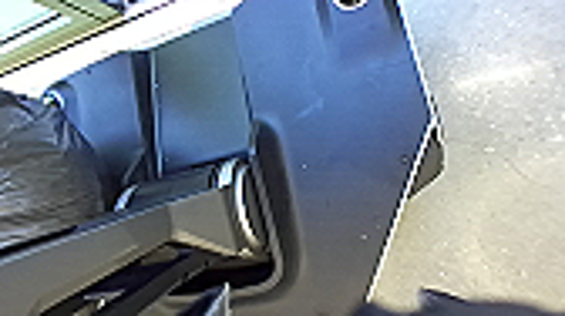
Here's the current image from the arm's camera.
camera to the point at (422, 260) distance pls
(in centimeters) Answer: 64.7 centimeters from the camera.
How far away from the viewer does the point at (348, 109) sit? (in centimeters) Answer: 40.3 centimeters or so.
Could you estimate how far the point at (146, 200) is from the camera? (in centimeters) Answer: Roughly 38.6 centimeters.
Find the depth of the point at (253, 55). (in centimeters) Answer: Maybe 44.9 centimeters.
I'd like to know the distance between the point at (348, 109) and the point at (146, 200). (in centimeters) Answer: That's roughly 28.7 centimeters.
